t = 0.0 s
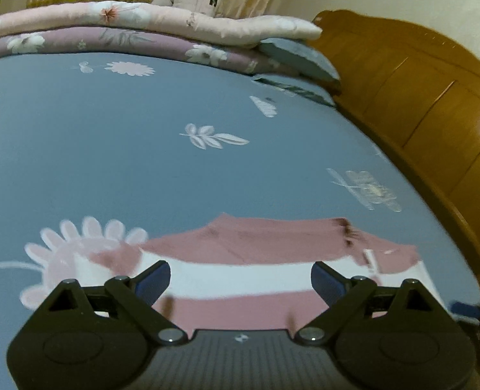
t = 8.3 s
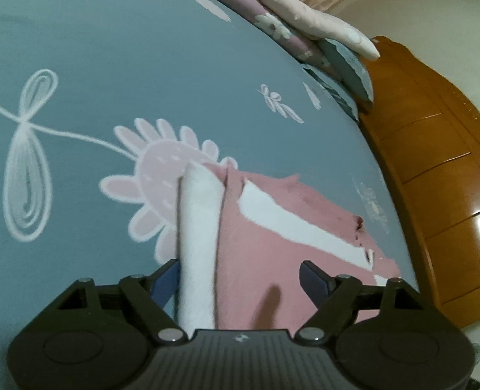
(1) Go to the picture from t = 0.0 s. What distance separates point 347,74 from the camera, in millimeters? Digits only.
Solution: 1002
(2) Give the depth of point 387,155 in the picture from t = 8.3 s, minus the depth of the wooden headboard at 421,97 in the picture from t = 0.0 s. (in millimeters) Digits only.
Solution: 262
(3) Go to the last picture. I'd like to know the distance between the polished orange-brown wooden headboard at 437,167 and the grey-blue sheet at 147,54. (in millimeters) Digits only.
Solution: 1053
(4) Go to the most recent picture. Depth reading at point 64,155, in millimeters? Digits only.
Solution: 125
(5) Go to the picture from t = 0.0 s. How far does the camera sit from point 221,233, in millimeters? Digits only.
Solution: 250
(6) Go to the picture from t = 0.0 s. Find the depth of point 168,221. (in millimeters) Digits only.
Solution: 248
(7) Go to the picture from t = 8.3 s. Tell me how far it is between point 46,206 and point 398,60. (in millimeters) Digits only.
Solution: 1679
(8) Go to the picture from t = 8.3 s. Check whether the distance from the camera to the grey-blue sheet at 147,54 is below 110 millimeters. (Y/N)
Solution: N
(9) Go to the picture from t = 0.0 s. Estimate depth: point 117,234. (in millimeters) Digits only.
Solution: 212
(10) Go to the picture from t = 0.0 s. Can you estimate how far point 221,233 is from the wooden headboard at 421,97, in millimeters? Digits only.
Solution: 935
